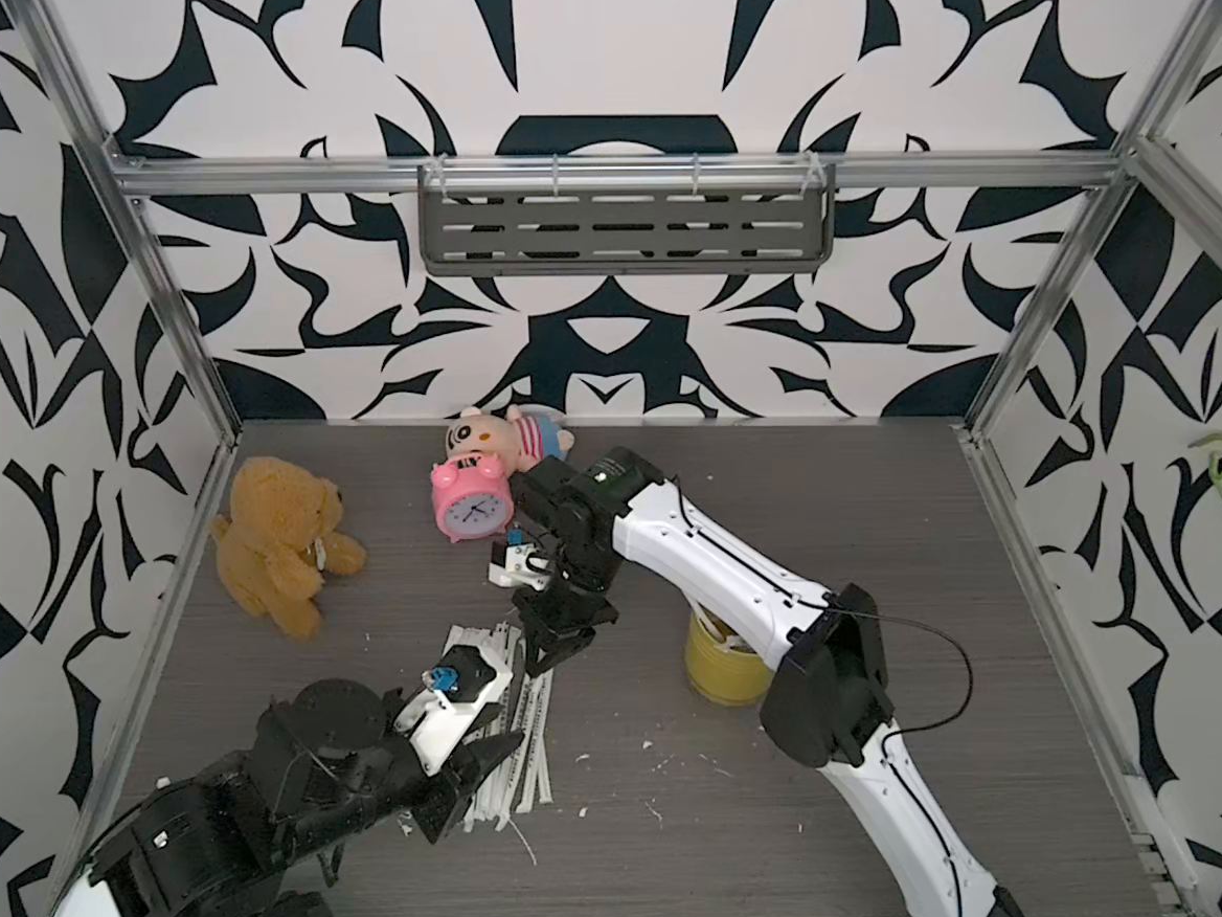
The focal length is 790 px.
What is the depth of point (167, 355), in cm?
112.2
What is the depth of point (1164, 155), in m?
0.891
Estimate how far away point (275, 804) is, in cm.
46.7
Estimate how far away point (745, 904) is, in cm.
80.9
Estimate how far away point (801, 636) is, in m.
0.583
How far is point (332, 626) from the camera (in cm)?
100.4
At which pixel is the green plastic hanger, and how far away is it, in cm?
(1218, 461), 80.3 cm
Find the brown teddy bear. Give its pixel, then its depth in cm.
(278, 538), 88.1 cm
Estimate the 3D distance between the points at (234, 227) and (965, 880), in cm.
107.0
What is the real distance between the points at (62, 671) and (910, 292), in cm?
116.5
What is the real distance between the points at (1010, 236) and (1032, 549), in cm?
44.1
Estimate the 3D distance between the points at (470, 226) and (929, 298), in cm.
64.5
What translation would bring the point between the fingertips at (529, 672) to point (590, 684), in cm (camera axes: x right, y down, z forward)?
6.7, 3.8, 11.2
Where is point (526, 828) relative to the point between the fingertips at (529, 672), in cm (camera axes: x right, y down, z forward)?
-0.4, 16.9, 0.7
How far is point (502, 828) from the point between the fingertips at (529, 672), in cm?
17.0
